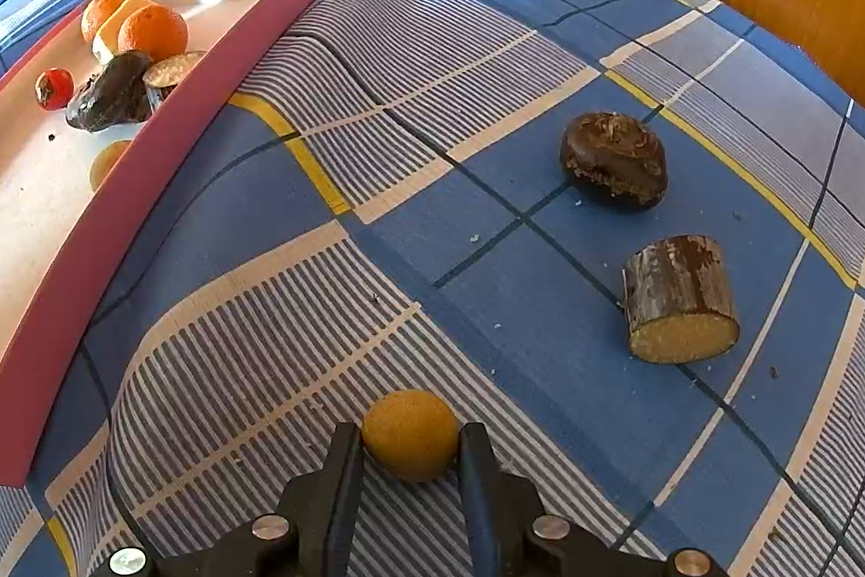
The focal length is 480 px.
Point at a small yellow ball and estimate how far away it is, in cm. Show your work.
Pixel: (410, 434)
Edges: (380, 398), (447, 471)
Apparent size = sqrt((447 - 380)**2 + (471 - 398)**2) = 99 px
Physical size ~ 2.5 cm
Distance = focal length * physical size / apparent size = 480 * 2.5 / 99 = 12.1 cm
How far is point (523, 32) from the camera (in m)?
0.22
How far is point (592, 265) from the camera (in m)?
0.15
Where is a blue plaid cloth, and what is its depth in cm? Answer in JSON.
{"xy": [496, 95], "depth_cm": 19.4}
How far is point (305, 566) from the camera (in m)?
0.07
